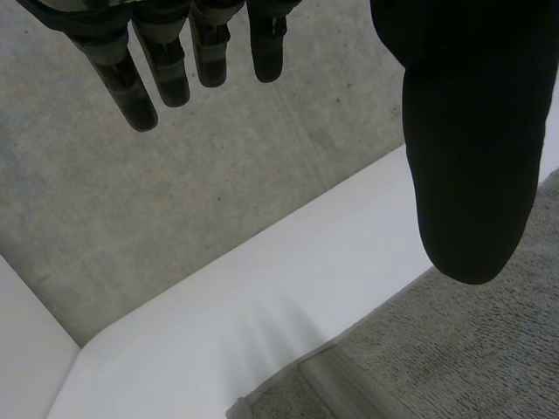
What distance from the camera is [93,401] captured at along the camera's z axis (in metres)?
0.419

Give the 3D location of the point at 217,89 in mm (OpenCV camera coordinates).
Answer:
(-114, -226, 627)

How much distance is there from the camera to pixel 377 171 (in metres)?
0.687

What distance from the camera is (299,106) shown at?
0.677 meters

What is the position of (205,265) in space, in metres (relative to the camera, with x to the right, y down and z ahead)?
(-0.145, 0.104, 0.668)

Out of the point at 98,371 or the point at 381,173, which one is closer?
the point at 98,371

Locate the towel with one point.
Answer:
(489, 349)

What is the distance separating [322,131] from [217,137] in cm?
21.2

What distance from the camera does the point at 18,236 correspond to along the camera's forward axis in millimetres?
573

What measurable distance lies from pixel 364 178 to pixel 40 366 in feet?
2.045

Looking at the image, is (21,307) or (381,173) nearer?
(21,307)

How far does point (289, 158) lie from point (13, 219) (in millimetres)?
494

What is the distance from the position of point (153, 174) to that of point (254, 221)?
0.209 meters

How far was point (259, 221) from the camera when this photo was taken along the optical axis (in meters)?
0.688

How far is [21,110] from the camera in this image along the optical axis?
1.794 ft

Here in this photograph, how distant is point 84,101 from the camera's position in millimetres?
570

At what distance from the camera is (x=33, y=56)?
54.0cm
